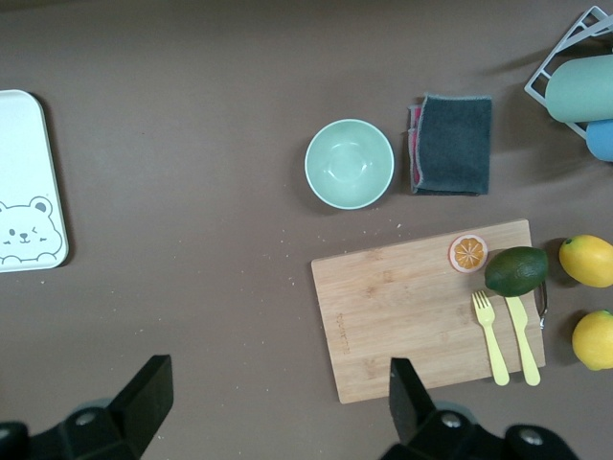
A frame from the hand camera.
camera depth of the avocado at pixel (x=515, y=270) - 49.6 cm.
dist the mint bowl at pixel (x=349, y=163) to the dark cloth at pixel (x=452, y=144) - 14.9 cm.
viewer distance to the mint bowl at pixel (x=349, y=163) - 53.5 cm.
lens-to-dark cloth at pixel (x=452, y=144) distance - 52.6 cm.
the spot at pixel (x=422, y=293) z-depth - 55.9 cm.
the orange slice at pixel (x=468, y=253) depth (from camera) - 54.6 cm.
